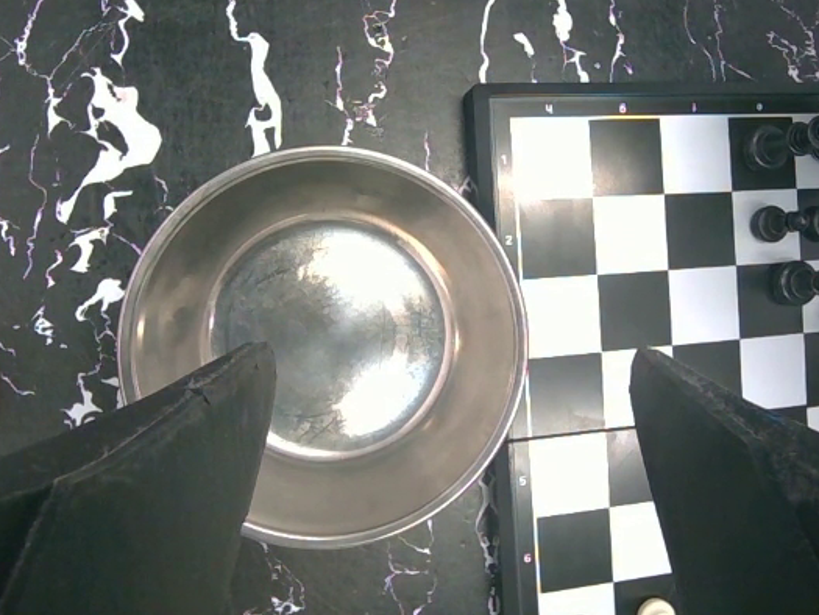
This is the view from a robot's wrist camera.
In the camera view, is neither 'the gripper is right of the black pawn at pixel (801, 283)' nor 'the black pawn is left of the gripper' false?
no
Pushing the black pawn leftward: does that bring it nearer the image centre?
yes
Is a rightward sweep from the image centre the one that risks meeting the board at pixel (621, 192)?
yes
